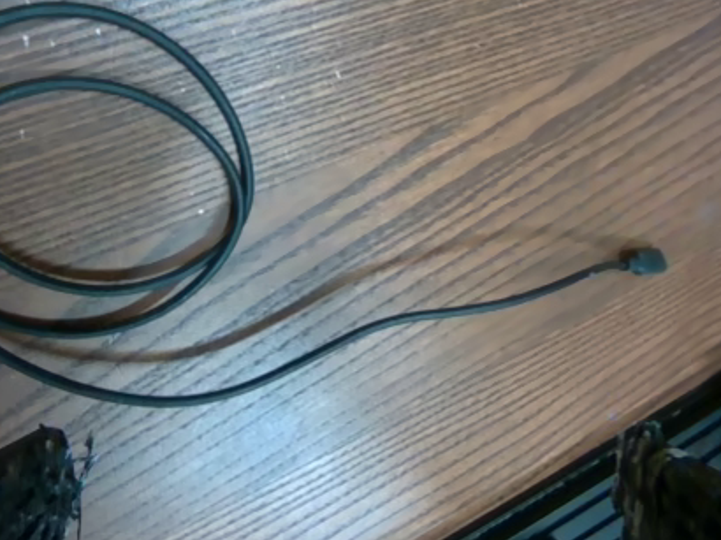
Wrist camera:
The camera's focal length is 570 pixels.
- What is the separation between the fingertips and the small plug at (644, 259)? Report lengths in centimeters. Number only.
= 23.5
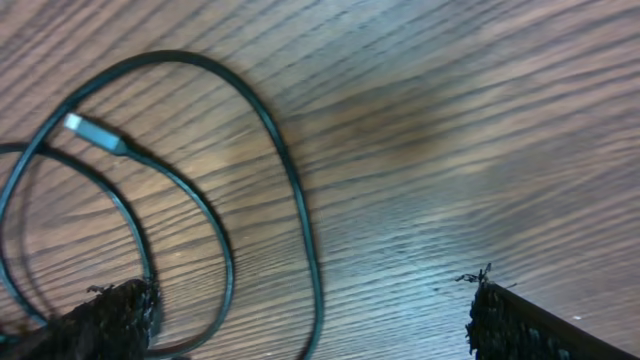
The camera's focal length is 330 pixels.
- What is the separation between the fingertips and the connector? Report lengths in centimeters. Number only.
= 13.2
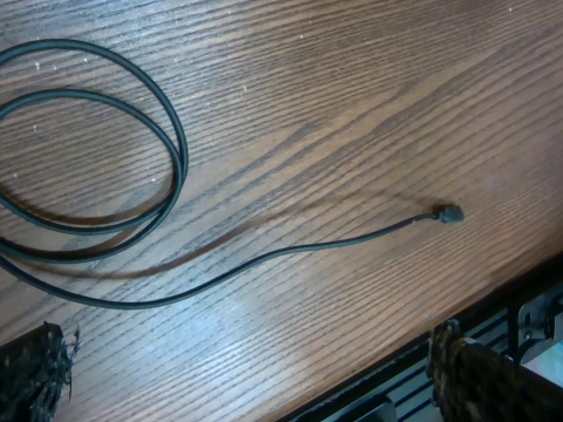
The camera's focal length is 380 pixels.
- What is the separation between the fingertips and the small plug at (449, 215)? Report lengths in centimeters. Number only.
= 23.5
